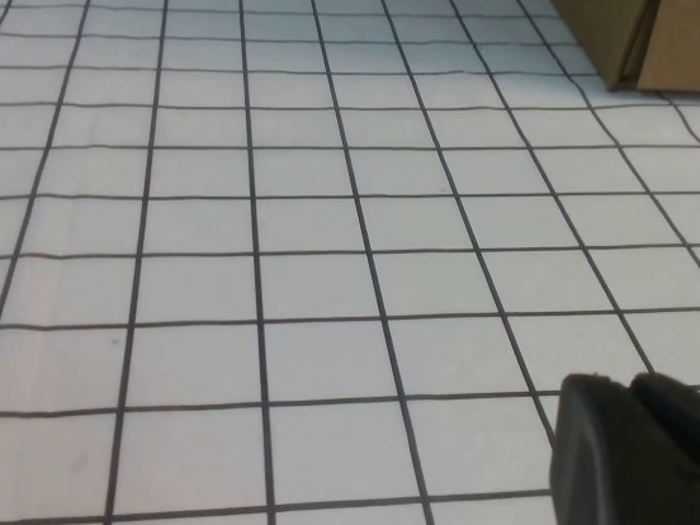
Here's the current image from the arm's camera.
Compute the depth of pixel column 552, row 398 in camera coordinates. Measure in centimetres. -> 27.6
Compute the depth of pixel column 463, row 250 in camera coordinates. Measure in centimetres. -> 33.4
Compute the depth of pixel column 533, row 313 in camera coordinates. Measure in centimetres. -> 30.8
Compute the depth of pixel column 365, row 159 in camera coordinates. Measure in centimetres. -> 38.2
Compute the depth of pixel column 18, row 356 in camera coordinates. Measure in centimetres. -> 27.3
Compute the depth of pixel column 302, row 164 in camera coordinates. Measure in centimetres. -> 37.5
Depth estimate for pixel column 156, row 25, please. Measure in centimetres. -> 47.6
